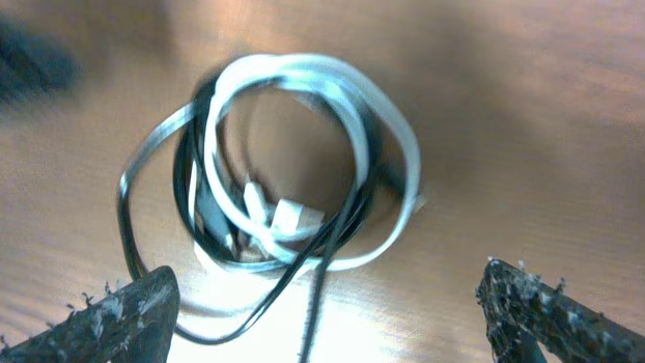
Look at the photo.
distance camera to the spot at pixel (619,77) (millimeters) = 192
the spot at pixel (80,350) depth (from camera) (millimeters) = 63
direct distance the spot at pixel (80,350)–the spot at pixel (211,168) (millimeters) = 133
the spot at pixel (463,50) depth (from camera) (millimeters) = 199
the spot at pixel (597,63) camera range (millimeters) = 193
the spot at pixel (525,101) camera distance (millimeters) = 192
the spot at pixel (211,168) camera depth (millimeters) = 189
